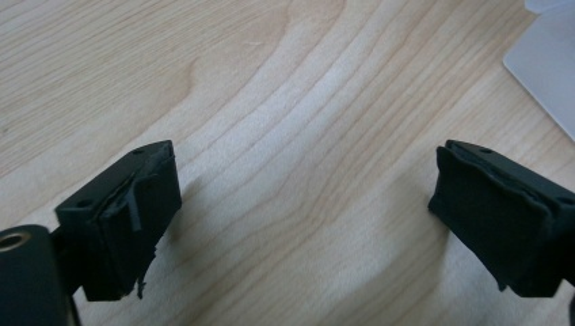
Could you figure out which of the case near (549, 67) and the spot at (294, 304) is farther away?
My answer is the case near (549, 67).
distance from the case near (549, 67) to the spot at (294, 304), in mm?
Approximately 130 mm.
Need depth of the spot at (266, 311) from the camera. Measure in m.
The depth is 0.086 m.
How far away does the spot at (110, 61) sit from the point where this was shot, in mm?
Estimated at 122 mm.
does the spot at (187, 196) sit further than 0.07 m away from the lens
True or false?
True.
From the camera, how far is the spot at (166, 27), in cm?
Maybe 12.9 cm.
